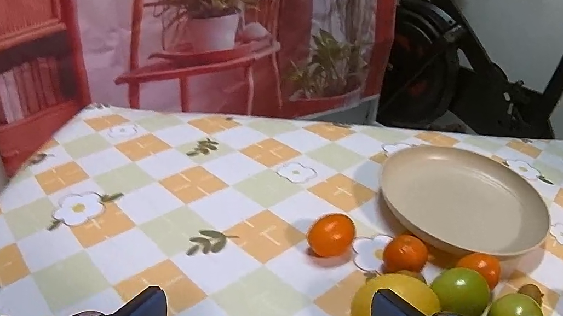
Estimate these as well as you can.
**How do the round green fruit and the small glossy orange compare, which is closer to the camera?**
The round green fruit

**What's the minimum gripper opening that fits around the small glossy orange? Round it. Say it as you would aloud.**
Four centimetres

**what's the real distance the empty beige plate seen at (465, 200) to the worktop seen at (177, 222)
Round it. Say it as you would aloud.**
Thirty-one centimetres

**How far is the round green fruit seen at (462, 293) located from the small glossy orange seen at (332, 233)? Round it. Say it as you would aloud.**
Twelve centimetres

